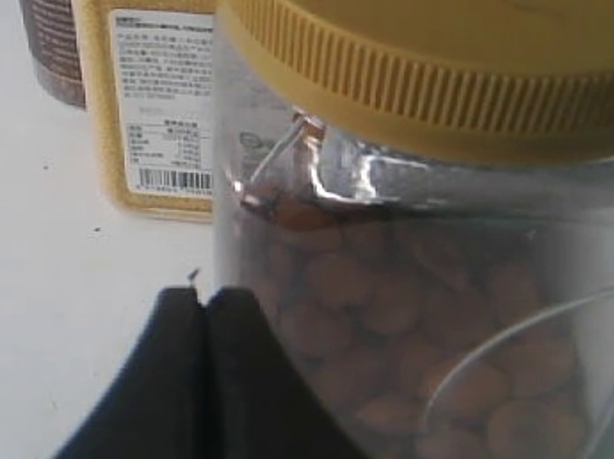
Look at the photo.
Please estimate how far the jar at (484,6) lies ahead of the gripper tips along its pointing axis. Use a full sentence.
In the gripper's forward direction, the gap from the tips to the jar at (484,6) measures 3.0 cm.
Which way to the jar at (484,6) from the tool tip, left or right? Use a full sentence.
For alignment with the jar at (484,6), the direction of travel is right.
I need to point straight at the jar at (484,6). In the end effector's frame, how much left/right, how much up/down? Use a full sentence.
The sideways and vertical offset from the gripper's axis to the jar at (484,6) is 4.2 cm right and 4.1 cm up.
